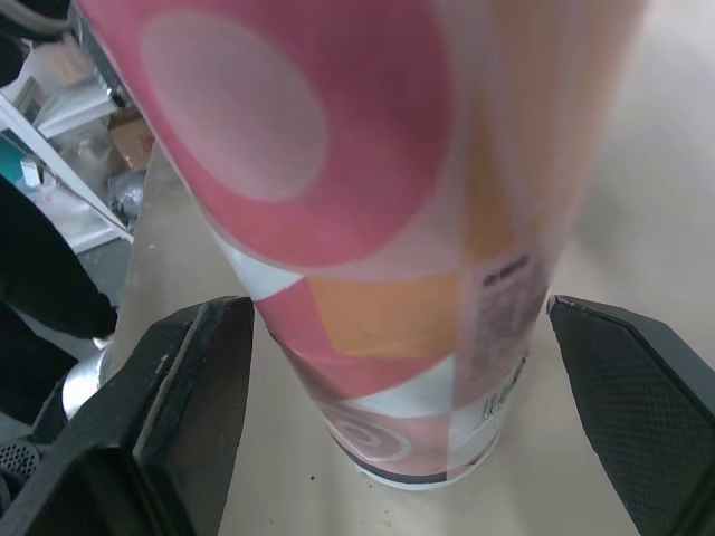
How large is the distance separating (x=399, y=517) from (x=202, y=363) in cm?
7.7

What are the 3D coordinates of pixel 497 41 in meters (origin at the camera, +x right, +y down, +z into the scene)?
(0.011, -0.019, 0.036)

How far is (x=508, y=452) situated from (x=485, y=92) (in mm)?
102

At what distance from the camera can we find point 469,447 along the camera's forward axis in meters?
0.10

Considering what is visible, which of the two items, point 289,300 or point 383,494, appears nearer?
point 289,300

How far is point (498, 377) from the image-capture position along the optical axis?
7.6cm

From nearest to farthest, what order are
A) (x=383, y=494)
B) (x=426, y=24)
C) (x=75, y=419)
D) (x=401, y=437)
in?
(x=426, y=24), (x=75, y=419), (x=401, y=437), (x=383, y=494)

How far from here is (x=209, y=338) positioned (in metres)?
0.07

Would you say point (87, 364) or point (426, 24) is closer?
point (426, 24)

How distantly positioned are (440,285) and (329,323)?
0.02 m

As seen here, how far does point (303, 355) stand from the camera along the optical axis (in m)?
0.07

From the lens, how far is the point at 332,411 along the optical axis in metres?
0.09

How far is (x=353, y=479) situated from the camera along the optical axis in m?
0.12

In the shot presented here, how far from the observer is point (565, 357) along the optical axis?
9.4 centimetres

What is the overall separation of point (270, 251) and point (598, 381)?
0.216 ft

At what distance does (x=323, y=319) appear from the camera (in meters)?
0.06

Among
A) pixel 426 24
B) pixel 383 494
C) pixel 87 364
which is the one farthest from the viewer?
pixel 87 364

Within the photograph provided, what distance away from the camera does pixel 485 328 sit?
0.06 meters

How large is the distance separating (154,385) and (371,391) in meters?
0.03

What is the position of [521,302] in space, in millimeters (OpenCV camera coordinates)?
(23, 5, 62)

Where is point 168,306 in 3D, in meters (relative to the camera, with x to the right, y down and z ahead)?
(-0.082, 0.016, 0.187)

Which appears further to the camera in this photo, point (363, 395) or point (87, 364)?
point (87, 364)
